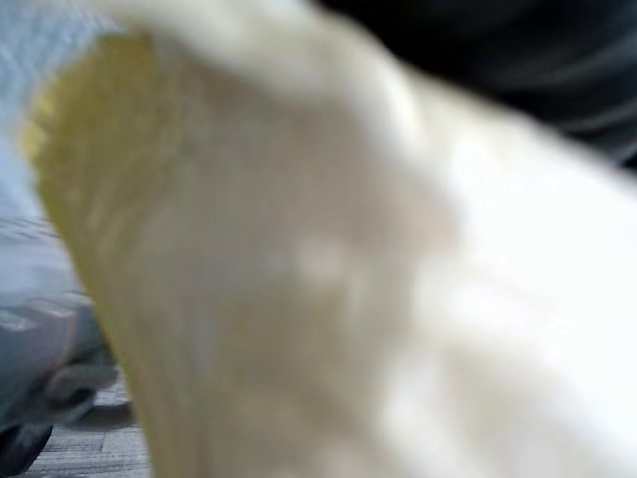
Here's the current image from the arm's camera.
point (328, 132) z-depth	67 mm
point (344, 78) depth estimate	66 mm
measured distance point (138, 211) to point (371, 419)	78 mm
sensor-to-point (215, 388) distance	72 mm
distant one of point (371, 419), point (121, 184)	Point (121, 184)
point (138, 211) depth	82 mm
